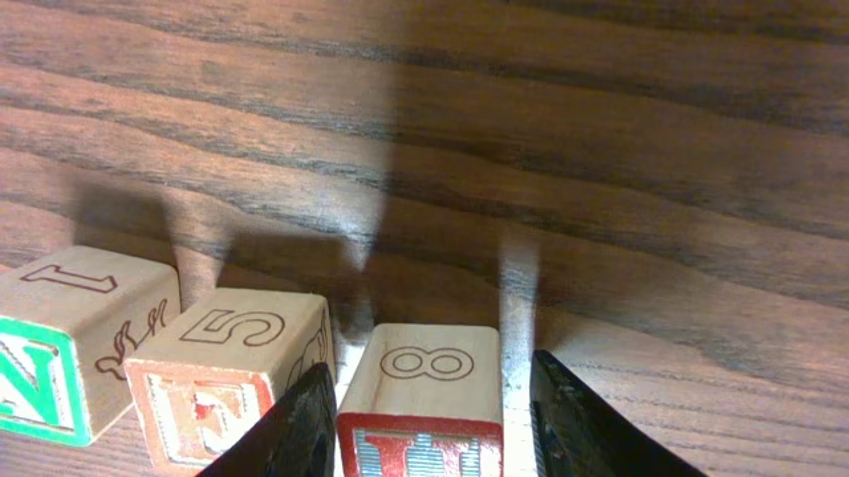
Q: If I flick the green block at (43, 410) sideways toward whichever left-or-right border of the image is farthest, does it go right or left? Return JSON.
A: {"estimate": "right"}
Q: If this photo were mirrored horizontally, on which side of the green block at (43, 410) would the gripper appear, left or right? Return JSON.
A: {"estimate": "left"}
